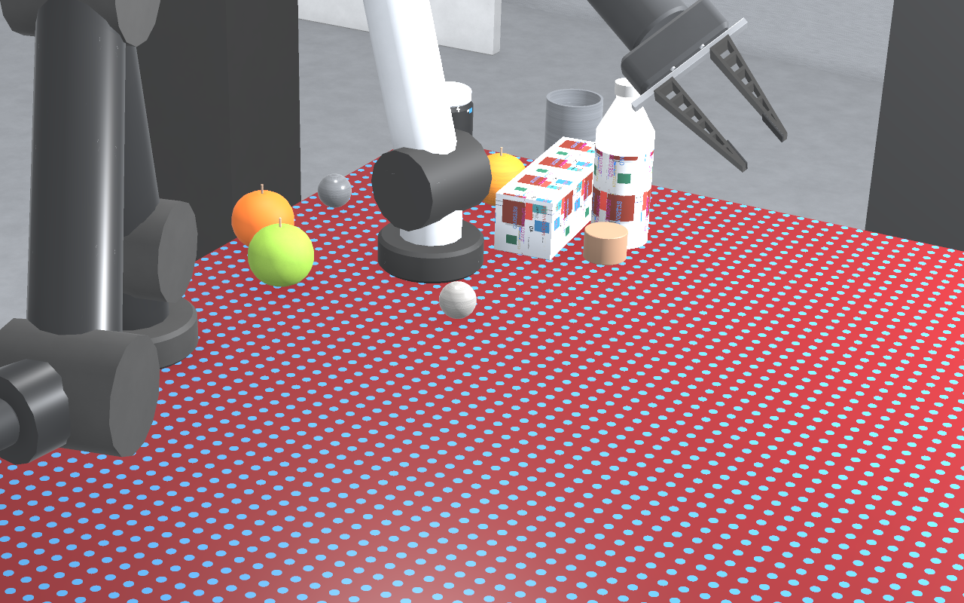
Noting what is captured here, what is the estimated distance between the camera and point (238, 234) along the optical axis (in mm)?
1978

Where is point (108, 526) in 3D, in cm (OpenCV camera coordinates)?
(-30.6, 18.4, 147.7)

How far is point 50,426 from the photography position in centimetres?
137.8

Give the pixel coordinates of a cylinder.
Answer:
(605, 243)

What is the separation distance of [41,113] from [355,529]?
43.1 centimetres

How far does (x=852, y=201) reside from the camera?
3.98 meters

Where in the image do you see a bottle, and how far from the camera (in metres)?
(623, 166), 1.986 metres

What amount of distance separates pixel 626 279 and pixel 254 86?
1.59 m

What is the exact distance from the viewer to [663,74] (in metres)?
1.66

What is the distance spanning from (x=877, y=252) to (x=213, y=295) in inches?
29.44

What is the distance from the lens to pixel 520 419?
5.451 ft

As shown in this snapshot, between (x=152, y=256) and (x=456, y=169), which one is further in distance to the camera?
(x=456, y=169)

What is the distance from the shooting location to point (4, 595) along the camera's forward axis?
138.4 cm

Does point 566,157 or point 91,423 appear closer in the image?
point 91,423

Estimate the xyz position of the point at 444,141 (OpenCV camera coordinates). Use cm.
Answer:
(-3.9, -16.9, 190.2)

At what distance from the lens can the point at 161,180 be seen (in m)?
3.47

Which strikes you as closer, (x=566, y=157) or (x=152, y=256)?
(x=152, y=256)

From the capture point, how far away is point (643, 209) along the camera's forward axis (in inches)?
79.46
